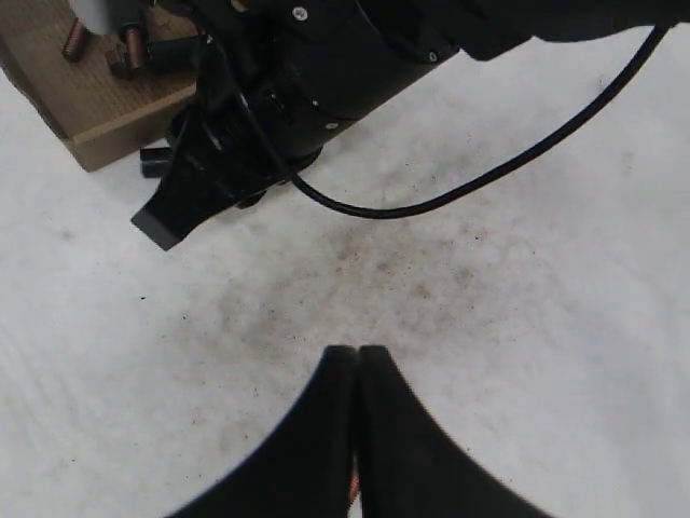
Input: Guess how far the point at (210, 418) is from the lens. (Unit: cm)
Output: Measured from the camera, the point at (210, 418) is 29.1 centimeters away.
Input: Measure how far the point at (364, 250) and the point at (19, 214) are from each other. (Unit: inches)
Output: The distance separating the point at (364, 250) and the point at (19, 214) is roughly 7.8 inches.
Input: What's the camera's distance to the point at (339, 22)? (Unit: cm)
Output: The distance from the camera to the point at (339, 22) is 19.7 centimeters.
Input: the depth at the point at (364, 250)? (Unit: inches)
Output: The estimated depth of the point at (364, 250) from the camera is 13.5 inches.
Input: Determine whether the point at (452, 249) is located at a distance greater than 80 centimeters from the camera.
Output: No
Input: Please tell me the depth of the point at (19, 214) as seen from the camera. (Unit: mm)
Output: The camera sees the point at (19, 214) at a depth of 297 millimeters.
